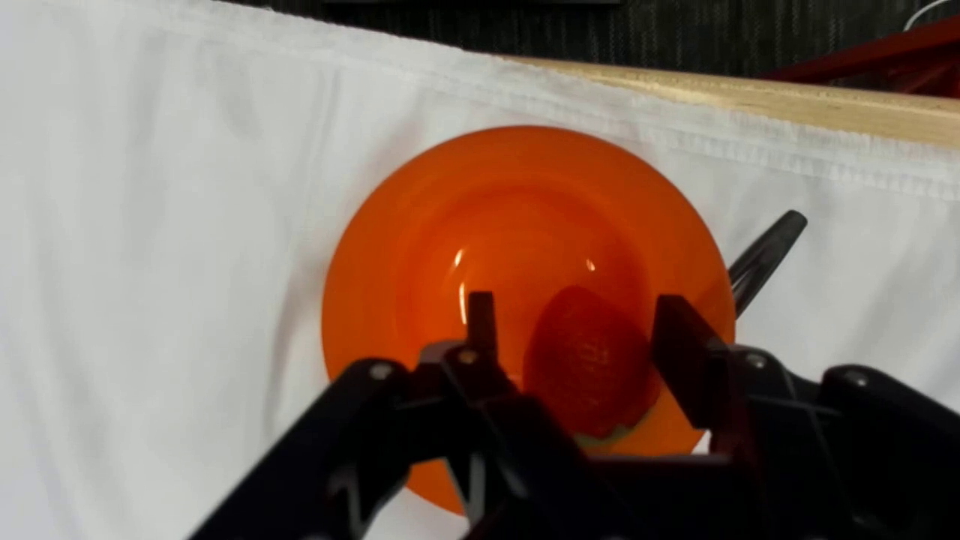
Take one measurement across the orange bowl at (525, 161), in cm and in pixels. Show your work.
Actual size ≈ 12.2 cm
Edges: (322, 300), (698, 215)
Size in the image = √((698 − 322)² + (300 − 215)²) = 385 px
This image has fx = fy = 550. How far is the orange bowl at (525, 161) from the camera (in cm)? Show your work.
Depth = focal length × actual size ÷ size in the image = 550 × 12.2 ÷ 385 = 17.4 cm
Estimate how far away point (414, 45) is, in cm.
19.6
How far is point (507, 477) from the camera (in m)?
0.086
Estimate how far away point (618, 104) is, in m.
0.193
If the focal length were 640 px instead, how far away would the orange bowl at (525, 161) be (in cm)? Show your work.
Depth = focal length × actual size ÷ size in the image = 640 × 12.2 ÷ 385 = 20.3 cm
